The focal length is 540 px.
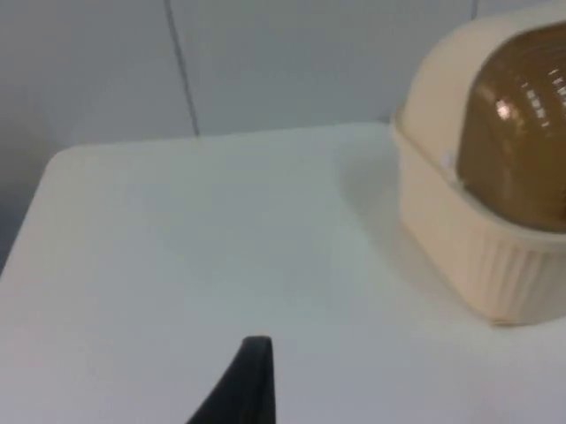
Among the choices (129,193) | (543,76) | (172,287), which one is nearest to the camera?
(543,76)

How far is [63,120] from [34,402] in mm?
438

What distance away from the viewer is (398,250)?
604 millimetres

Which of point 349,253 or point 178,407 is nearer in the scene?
point 178,407

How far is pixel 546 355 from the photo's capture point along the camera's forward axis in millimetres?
492

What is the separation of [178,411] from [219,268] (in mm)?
171

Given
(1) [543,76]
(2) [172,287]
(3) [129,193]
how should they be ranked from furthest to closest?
(3) [129,193] > (2) [172,287] > (1) [543,76]

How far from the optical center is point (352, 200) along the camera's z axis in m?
0.68

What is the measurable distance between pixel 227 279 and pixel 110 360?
0.14m

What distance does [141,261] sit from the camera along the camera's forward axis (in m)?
0.61

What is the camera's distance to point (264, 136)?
804mm

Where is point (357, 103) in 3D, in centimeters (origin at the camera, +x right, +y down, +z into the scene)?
(10.5, -17.4, 79.8)

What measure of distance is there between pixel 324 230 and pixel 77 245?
0.29 meters

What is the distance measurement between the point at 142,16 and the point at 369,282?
0.44 metres

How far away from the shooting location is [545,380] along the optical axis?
0.47 meters

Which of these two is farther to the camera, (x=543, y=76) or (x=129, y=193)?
(x=129, y=193)

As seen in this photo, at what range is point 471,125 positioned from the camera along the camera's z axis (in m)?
0.46

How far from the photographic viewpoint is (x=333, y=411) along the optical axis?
460 mm

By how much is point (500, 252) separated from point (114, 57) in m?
0.54

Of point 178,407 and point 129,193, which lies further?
point 129,193

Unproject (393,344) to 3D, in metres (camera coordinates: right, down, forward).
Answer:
(0.100, 0.115, 0.508)

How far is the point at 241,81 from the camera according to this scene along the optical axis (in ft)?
2.49

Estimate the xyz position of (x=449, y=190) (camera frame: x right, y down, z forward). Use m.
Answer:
(0.148, -0.029, 0.495)
